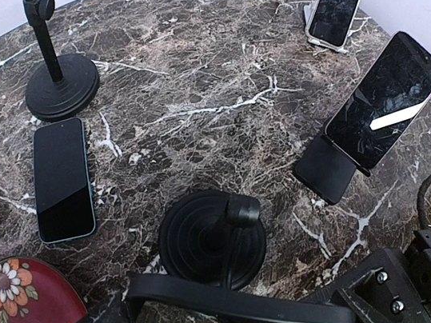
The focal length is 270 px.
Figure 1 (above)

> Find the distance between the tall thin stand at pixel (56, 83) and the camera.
approx. 31.4 centimetres
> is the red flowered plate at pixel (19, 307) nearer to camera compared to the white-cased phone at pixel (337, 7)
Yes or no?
yes
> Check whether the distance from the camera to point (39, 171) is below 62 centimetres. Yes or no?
yes
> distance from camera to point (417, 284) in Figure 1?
approx. 11.5 centimetres
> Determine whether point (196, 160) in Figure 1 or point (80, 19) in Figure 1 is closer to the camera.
point (196, 160) in Figure 1
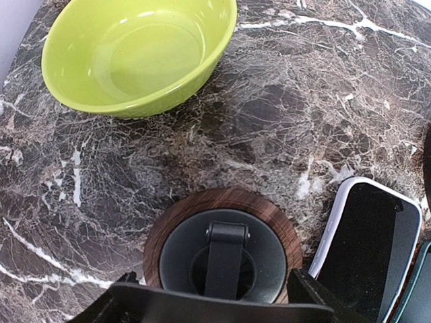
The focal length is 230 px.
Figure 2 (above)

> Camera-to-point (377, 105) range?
approx. 13.8 centimetres
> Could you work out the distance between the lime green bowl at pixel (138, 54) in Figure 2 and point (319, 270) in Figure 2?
approx. 17.8 centimetres
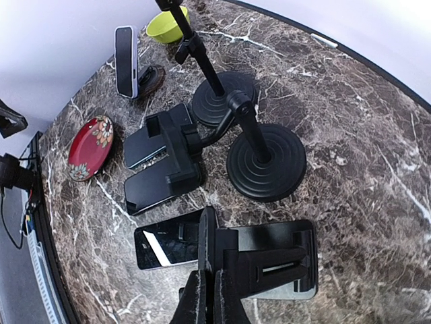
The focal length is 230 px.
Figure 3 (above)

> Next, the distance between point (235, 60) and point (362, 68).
approx. 23.3 centimetres
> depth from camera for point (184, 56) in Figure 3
approx. 25.1 centimetres
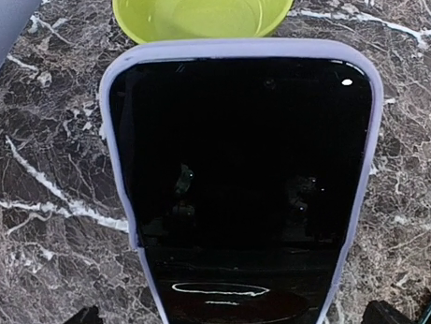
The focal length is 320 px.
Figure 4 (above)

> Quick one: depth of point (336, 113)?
approx. 7.7 centimetres
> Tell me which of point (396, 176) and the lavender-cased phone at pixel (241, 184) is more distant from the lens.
point (396, 176)
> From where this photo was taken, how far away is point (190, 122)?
approx. 8.2 centimetres
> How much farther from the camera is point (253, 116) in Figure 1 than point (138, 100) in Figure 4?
27.0 centimetres
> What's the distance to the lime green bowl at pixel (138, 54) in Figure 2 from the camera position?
approx. 14.1 centimetres
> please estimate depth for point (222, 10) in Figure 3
approx. 49.0 centimetres
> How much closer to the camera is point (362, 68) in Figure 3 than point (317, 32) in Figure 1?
10.1 centimetres
